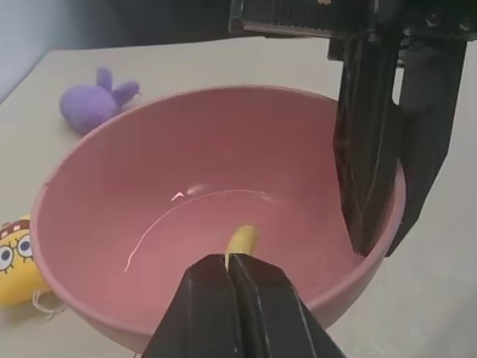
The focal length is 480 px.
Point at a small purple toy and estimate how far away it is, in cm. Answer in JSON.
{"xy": [88, 106], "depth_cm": 55.0}
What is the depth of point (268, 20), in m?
0.149
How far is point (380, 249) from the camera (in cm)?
13.7
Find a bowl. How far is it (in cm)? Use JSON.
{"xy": [152, 194], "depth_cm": 21.2}
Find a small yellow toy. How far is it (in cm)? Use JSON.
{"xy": [15, 275], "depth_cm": 35.9}
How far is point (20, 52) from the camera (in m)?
0.724
